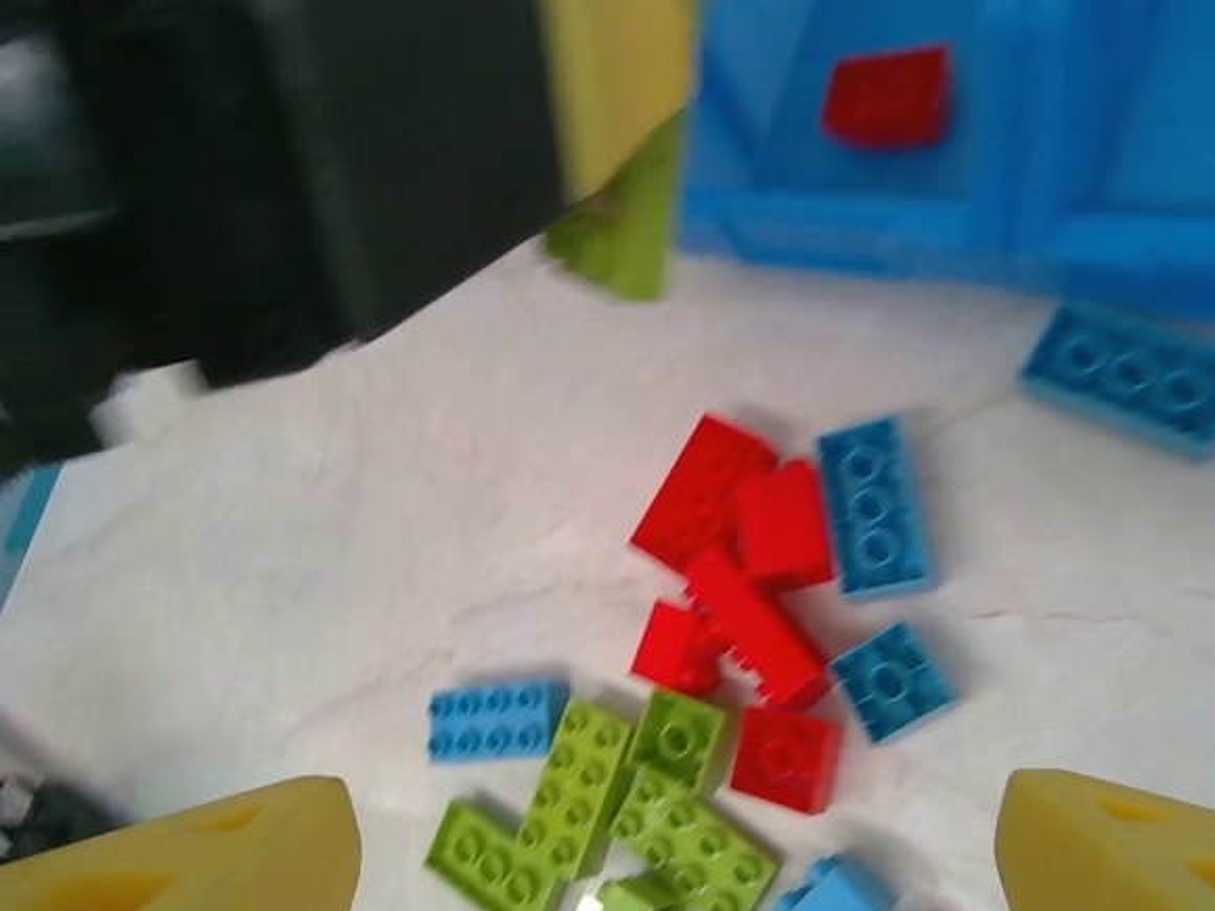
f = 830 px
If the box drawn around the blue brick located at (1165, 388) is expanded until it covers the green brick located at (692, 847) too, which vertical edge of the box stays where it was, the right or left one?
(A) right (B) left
(A)
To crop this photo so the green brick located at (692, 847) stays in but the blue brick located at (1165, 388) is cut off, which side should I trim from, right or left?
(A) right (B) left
(A)
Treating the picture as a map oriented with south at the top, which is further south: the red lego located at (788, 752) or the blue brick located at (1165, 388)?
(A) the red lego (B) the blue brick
(B)
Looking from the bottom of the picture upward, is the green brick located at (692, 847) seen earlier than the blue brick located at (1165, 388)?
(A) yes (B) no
(A)
